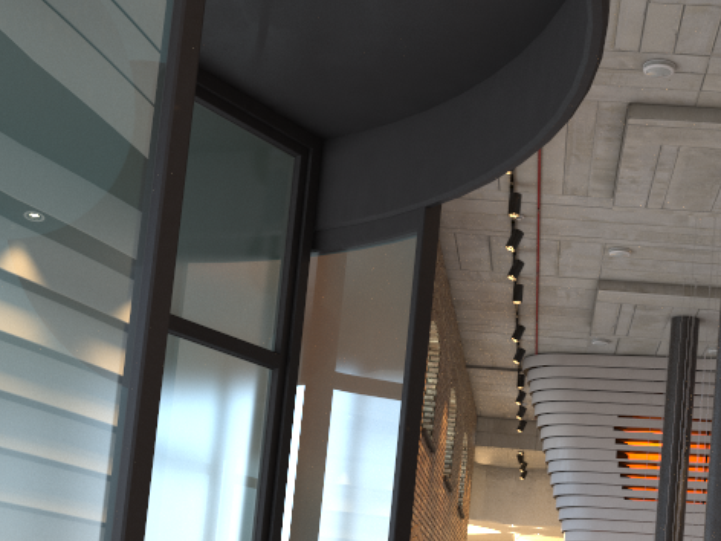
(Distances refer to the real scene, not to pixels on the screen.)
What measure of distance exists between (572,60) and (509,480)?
31.0m

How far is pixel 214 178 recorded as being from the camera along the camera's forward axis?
3.84 meters

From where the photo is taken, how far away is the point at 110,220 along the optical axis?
1454 millimetres

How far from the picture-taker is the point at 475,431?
26.9 metres

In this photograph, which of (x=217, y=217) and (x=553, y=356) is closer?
(x=217, y=217)

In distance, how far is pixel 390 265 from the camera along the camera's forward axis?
12.8 ft

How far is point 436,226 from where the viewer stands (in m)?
3.81

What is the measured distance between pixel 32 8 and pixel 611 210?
44.5 feet

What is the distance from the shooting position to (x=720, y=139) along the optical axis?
12209 millimetres

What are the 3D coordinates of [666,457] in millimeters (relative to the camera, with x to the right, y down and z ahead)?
(3999, 2400, 17305)

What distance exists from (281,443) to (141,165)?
2.49 metres

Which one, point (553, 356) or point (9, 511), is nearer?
point (9, 511)

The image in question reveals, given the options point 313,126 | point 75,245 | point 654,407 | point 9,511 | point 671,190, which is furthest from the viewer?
point 654,407

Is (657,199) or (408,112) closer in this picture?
(408,112)

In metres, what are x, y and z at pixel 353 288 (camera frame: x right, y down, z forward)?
(-0.02, 0.05, 4.00)

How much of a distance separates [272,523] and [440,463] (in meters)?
15.1

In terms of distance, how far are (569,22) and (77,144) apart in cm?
189

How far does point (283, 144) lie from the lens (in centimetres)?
406

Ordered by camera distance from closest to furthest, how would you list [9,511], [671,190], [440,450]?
1. [9,511]
2. [671,190]
3. [440,450]

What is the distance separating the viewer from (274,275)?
4.00 metres

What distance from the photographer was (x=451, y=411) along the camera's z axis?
21244mm

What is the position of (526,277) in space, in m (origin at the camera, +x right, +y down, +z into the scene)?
(2.12, 0.09, 17.39)

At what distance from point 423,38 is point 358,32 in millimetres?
162
